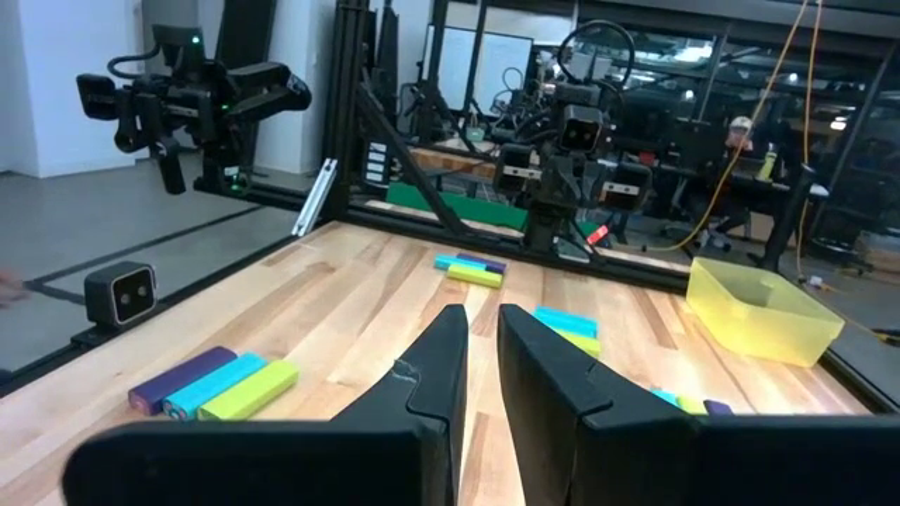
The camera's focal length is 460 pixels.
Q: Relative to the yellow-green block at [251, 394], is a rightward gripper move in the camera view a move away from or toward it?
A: Away from.
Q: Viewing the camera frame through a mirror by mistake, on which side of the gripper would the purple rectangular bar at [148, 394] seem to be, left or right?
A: Right.
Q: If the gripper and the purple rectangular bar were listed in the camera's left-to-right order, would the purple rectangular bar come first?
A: Yes.
